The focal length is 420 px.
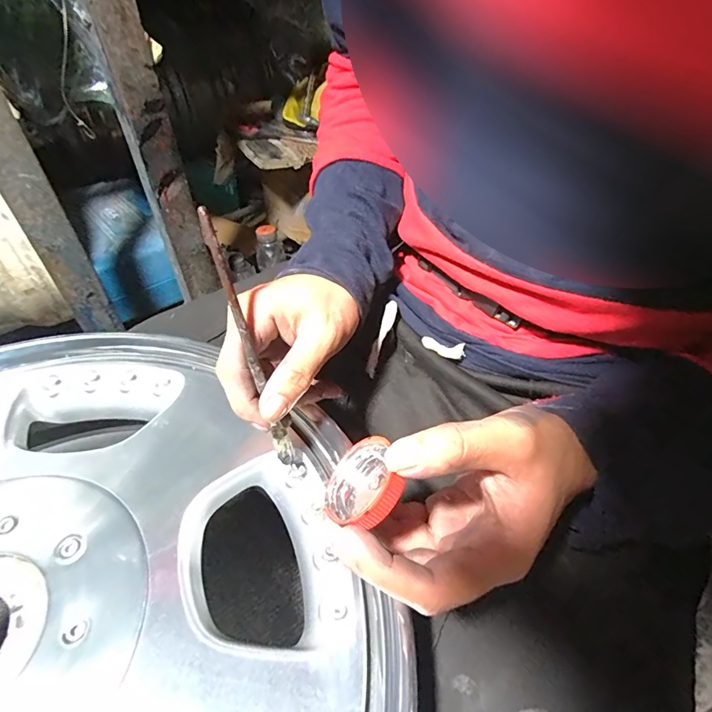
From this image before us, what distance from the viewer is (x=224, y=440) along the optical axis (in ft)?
1.029

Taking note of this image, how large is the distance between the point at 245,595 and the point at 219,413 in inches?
7.70

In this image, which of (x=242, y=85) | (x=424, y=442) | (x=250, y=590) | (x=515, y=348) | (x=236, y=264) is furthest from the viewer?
(x=242, y=85)

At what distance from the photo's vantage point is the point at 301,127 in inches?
32.06

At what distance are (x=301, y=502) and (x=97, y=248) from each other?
23.88 inches

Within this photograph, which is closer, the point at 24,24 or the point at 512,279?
the point at 512,279

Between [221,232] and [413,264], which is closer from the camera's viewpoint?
[413,264]

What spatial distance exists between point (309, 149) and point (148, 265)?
0.353m

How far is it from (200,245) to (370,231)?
1.365 ft

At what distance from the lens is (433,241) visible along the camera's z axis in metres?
0.313

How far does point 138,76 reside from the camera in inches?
19.01

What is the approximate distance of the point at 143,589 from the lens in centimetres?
23.1

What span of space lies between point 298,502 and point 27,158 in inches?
17.61

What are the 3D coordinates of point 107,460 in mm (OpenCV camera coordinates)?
(-168, 71, 285)

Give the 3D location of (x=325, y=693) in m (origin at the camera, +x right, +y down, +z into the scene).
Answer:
(-0.015, 0.170, 0.213)

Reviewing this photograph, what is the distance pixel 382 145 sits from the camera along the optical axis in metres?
0.351

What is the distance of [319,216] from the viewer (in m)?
0.343

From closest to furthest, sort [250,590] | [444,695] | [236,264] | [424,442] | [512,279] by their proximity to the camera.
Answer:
[424,442] → [444,695] → [512,279] → [250,590] → [236,264]

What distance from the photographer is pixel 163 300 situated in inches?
29.03

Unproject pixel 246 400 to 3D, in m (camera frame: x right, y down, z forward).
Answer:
(-0.066, 0.027, 0.254)

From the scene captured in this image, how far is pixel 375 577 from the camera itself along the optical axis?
17.8cm

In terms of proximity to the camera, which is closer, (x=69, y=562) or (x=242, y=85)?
(x=69, y=562)

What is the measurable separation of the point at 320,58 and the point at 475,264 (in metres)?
1.238
